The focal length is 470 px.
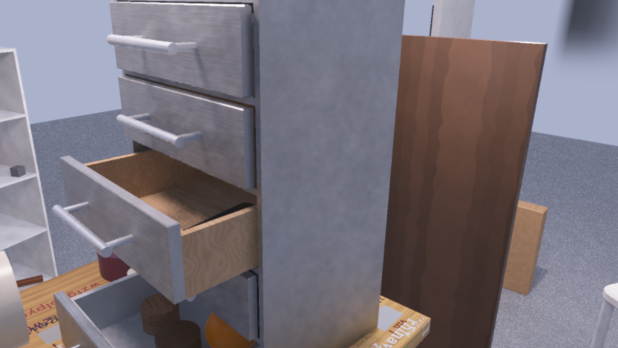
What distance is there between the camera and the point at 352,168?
551 mm

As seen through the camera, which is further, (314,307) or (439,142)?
(439,142)

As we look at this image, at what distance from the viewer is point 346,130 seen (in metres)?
0.52

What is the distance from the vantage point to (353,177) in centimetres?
55.7

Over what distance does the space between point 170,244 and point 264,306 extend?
14.4cm

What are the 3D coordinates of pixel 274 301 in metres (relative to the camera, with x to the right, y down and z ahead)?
(-0.037, 0.139, 0.511)

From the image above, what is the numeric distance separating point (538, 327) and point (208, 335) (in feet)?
5.41

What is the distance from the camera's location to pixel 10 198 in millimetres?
1672

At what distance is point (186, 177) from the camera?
27.37 inches

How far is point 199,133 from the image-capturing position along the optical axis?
482 millimetres

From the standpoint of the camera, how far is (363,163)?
564 millimetres

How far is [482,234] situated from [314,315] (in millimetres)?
536

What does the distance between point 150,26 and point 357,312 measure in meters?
0.45

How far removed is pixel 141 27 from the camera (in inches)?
20.52

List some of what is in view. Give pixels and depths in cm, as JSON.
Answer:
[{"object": "cylinder", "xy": [179, 340], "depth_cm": 59.1}]

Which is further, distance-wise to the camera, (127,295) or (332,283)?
(127,295)

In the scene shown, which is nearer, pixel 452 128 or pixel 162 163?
pixel 162 163

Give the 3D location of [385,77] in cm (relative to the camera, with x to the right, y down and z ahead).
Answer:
(8.9, -11.3, 55.1)
